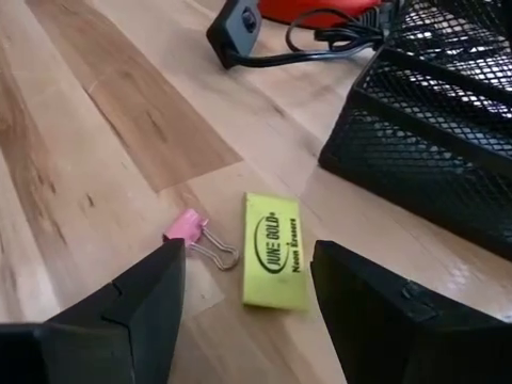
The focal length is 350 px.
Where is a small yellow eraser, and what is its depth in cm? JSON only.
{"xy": [275, 281], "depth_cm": 10.8}
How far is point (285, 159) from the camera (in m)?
0.159
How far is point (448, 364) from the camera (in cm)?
5.2
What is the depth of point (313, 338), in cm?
10.5
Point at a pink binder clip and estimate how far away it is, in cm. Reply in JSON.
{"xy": [188, 228], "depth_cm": 12.3}
